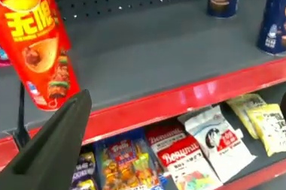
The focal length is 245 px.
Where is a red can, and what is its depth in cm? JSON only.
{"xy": [30, 35], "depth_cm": 25.9}
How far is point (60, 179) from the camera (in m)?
0.095
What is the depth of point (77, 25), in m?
0.517
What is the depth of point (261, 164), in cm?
73.3
